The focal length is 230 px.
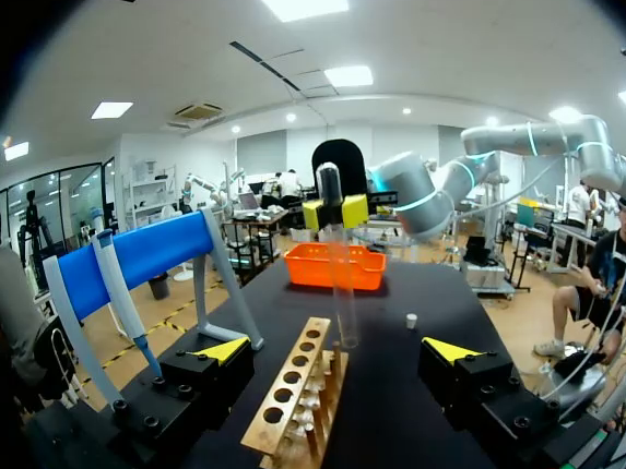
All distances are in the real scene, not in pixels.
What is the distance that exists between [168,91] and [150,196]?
228.2cm

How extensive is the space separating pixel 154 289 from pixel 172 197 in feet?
9.630

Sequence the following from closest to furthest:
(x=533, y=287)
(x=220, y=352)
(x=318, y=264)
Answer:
(x=220, y=352) < (x=318, y=264) < (x=533, y=287)

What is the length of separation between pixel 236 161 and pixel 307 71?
4068 millimetres

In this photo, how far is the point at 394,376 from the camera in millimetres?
311

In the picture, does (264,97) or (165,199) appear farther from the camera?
(165,199)

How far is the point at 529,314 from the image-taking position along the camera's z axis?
1365 mm

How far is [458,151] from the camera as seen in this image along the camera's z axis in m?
4.375

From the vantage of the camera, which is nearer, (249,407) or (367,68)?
(249,407)

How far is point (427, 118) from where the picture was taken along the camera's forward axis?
4.061m

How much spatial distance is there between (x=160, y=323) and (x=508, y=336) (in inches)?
117.99

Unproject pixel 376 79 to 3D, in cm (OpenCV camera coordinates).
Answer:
(84.3, -229.9, 273.6)

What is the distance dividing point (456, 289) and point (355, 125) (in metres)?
5.134

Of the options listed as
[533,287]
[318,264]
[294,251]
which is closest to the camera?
[318,264]

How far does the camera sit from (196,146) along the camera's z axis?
481.1cm

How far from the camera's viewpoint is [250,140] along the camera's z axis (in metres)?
5.832

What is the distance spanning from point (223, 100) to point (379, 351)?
414.2 cm

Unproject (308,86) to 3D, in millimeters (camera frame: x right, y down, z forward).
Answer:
(-123, -2333, 3113)

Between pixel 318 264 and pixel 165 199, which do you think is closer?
pixel 318 264

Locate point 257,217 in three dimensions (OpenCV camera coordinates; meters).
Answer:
(-0.520, -0.162, 2.126)

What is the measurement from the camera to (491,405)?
0.039m

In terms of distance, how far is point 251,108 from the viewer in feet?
12.777

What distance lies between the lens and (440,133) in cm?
441.8
